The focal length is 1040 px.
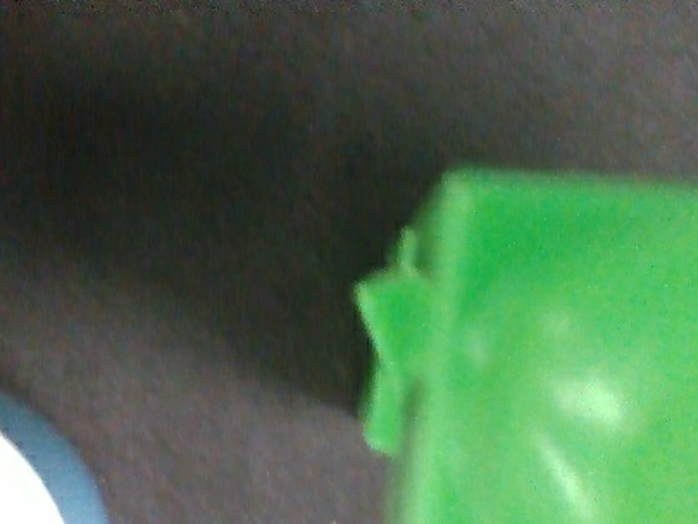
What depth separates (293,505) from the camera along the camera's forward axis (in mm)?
176

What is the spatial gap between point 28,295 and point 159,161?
3.2cm

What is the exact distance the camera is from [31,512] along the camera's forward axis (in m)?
0.121

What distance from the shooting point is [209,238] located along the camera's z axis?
0.578 feet

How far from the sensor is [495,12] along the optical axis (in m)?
0.177

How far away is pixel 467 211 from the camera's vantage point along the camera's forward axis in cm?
6.6

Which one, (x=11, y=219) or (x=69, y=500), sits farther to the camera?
(x=11, y=219)

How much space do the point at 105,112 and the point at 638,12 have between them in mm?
90

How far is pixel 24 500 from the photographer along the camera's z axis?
121 mm

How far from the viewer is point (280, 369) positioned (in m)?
0.176

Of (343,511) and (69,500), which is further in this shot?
(343,511)

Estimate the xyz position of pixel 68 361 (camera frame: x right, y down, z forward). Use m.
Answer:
(-0.047, 0.017, 0.176)

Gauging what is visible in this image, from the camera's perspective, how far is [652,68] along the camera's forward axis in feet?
0.581

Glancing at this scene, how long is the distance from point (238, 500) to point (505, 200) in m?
0.122

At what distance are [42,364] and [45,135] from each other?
0.039 meters

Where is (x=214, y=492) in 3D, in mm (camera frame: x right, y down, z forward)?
(-23, 39, 176)

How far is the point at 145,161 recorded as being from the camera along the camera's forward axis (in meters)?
0.176

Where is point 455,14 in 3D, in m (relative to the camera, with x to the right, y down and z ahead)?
(0.018, -0.041, 0.177)

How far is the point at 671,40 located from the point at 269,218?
7.3 cm

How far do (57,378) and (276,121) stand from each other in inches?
2.24
